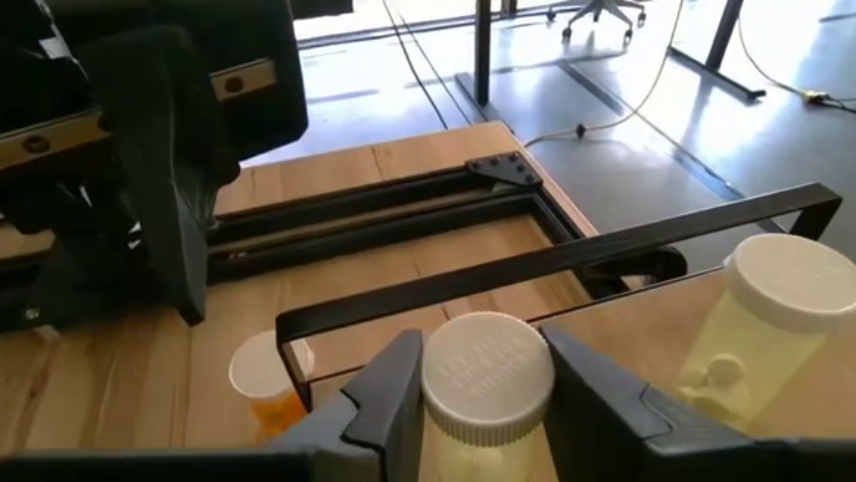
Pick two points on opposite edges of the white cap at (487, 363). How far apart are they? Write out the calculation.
Physical size ~ 2.6 cm
Endpoints: (487, 313), (487, 445)
Size in the image = 445 - 313 = 132 px
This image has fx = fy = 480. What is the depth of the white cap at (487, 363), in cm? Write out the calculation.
Distance = focal length * physical size / size in the image = 480 * 2.6 / 132 = 9.5 cm
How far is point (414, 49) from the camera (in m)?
3.190
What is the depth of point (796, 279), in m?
0.106
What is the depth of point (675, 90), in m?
2.644
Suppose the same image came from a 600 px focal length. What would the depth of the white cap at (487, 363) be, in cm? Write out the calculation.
Distance = focal length * physical size / size in the image = 600 * 2.6 / 132 = 11.8 cm
